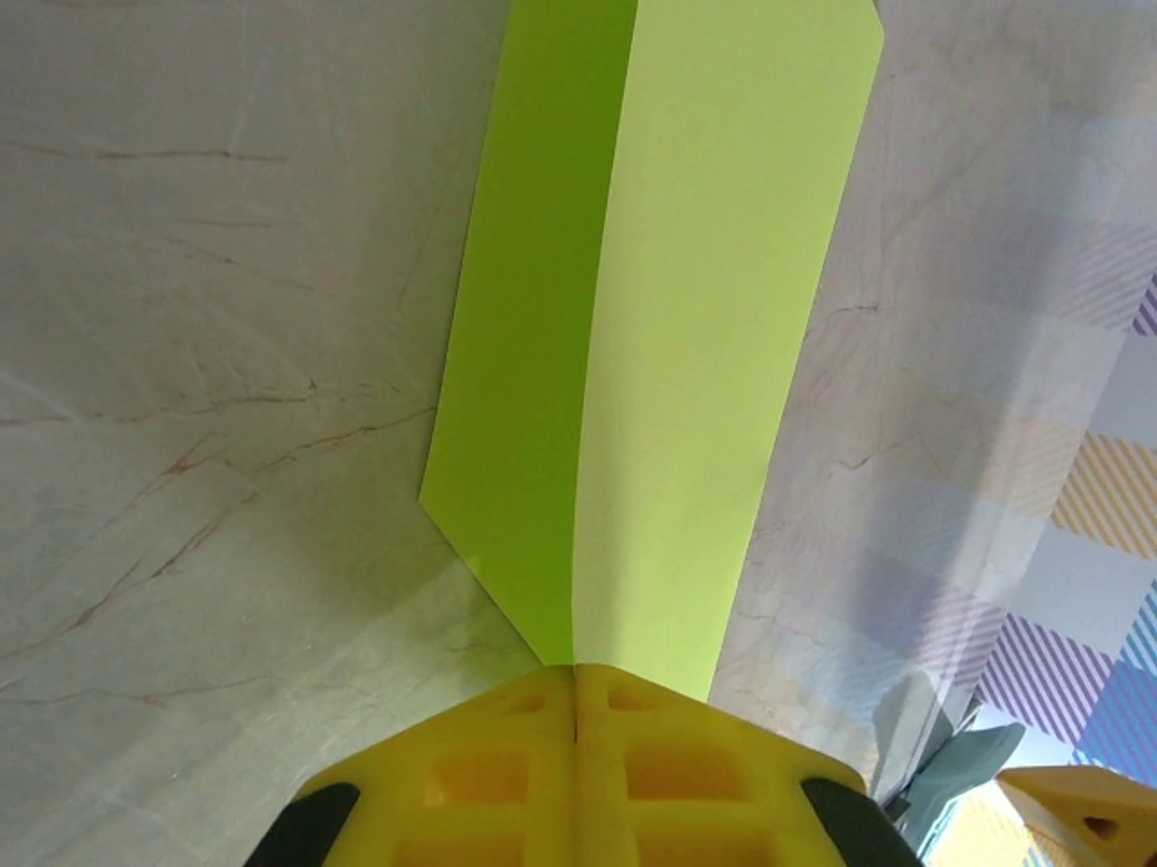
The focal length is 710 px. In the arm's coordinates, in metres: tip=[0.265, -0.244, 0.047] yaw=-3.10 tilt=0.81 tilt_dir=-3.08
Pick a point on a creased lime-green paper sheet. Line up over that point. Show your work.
Creased lime-green paper sheet: at (673, 136)
Going straight down, the gripper lands at: (438, 606)
Gap right in the picture: about 0.040 m
Gap up in the picture: about 0.067 m
Picture right, in the arm's axes = (cos(yaw), sin(yaw)) = (cos(-3.10), sin(-3.10)) = (-0.999, -0.042)
Picture up, in the arm's axes = (-sin(yaw), cos(yaw)) = (0.042, -0.999)
Move = gap right * picture right + gap up * picture up = 0.040 * (-0.999, -0.042) + 0.067 * (0.042, -0.999) = (-0.037, -0.069) m
Goal = tip + move = (0.265, -0.244) + (-0.037, -0.069) = (0.228, -0.313) m
Distance to move = sqrt((-0.037)^2 + (-0.069)^2) = 0.078 m
Lined up to begin with (within 0.02 m)? 0.078 >= 0.02, so no
